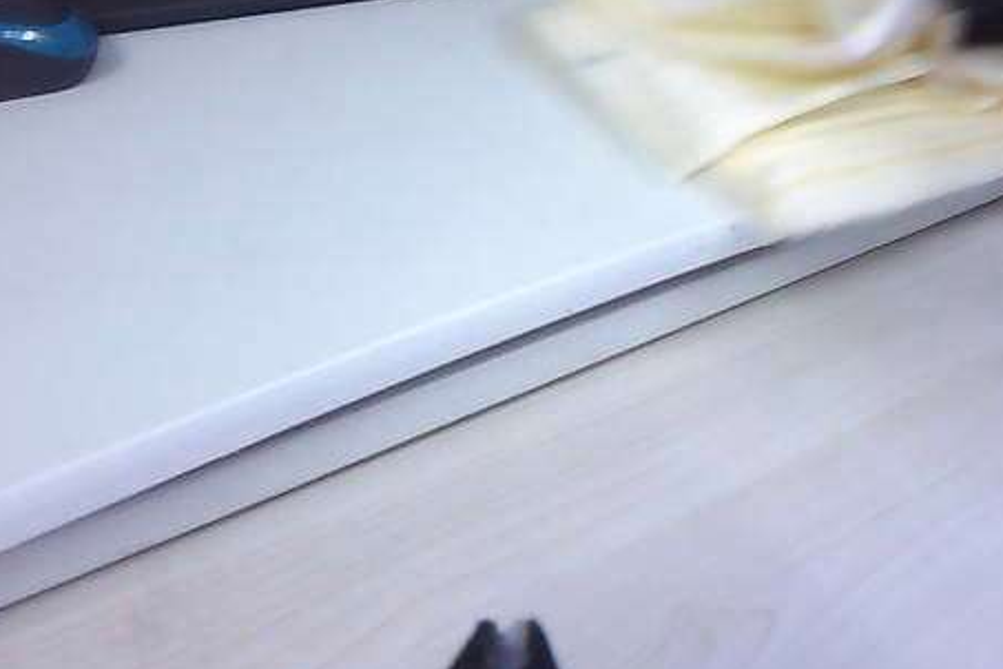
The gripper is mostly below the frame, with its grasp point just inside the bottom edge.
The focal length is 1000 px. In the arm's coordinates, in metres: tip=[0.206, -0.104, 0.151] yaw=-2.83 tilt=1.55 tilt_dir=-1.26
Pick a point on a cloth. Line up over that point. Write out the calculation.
Cloth: at (767, 49)
Going straight down, the gripper lands: below the image
Gap right in the image ≈ 0.066 m
Gap up in the image ≈ 0.307 m
Image right, in the arm's axes = (cos(yaw), sin(yaw)) = (cos(-2.83), sin(-2.83)) = (-0.952, -0.307)
Image up, in the arm's axes = (-sin(yaw), cos(yaw)) = (0.307, -0.952)
Move = gap right × image right + gap up × image up = 0.066 × (-0.952, -0.307) + 0.307 × (0.307, -0.952) = (0.031, -0.313) m
New position = tip + move = (0.206, -0.104) + (0.031, -0.313) = (0.237, -0.417) m
Length of the move = √(0.031² + (-0.313)²) = 0.315 m
Lined up before the move (within 0.02 m)? 0.315 ≥ 0.02, so no
